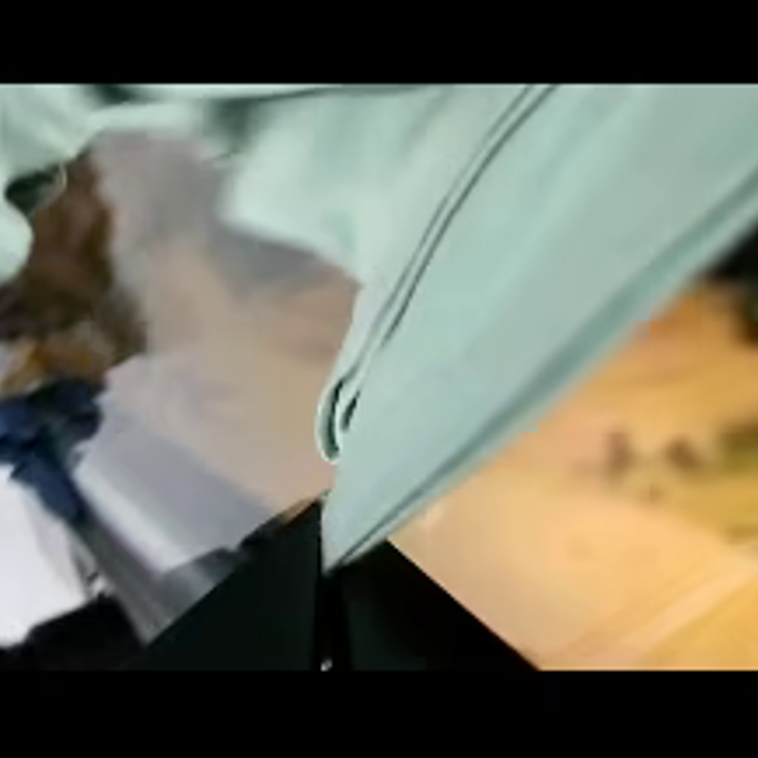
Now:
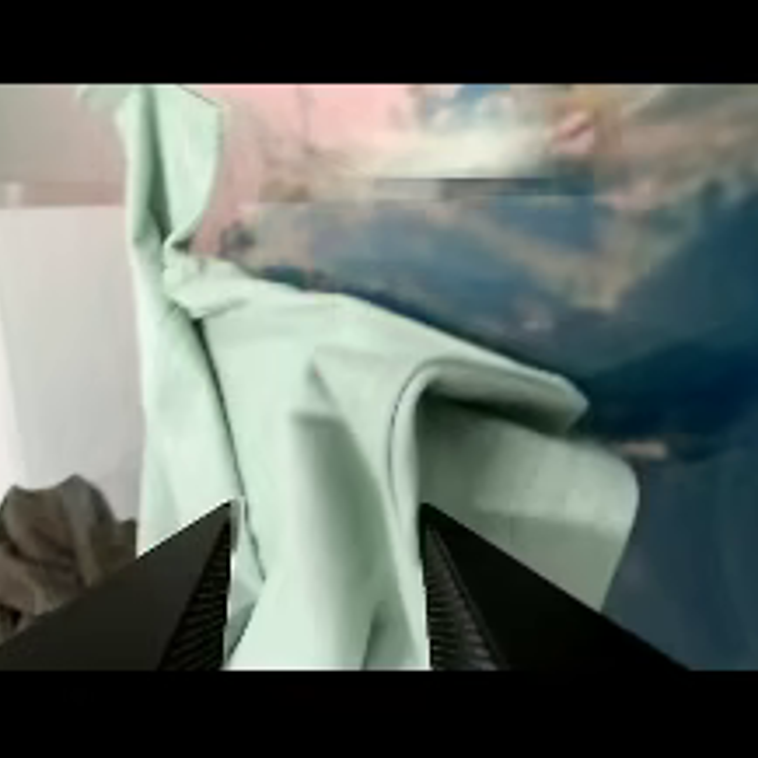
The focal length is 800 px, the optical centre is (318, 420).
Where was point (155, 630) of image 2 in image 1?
on the gripper
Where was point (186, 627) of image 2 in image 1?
on the gripper
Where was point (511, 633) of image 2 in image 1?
on the gripper
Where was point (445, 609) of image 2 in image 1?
on the gripper
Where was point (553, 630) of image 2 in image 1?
on the gripper
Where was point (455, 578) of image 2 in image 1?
on the gripper
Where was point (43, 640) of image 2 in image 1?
on the gripper
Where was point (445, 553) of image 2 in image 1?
on the gripper
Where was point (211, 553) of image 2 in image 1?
on the gripper
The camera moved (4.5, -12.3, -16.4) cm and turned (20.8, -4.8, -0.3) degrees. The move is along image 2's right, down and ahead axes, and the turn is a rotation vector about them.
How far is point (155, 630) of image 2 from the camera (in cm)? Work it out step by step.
In image 1: it moves with the camera, so can't triangulate
Depth by eye: about 13.2 cm
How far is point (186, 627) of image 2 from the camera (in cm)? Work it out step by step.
In image 1: it moves with the camera, so can't triangulate
Depth by eye: about 15.1 cm
